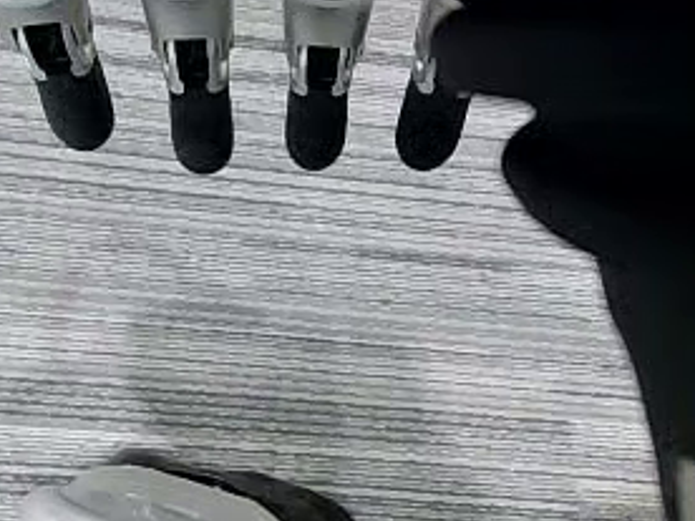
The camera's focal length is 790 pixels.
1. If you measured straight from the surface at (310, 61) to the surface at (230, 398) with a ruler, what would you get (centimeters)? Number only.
40.7
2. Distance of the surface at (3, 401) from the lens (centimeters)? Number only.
51.5
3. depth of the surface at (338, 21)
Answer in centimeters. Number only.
16.2
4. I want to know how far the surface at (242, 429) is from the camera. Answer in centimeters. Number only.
54.7
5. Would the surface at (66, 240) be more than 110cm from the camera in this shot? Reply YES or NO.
NO
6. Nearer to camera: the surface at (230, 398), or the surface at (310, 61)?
surface at (310, 61)
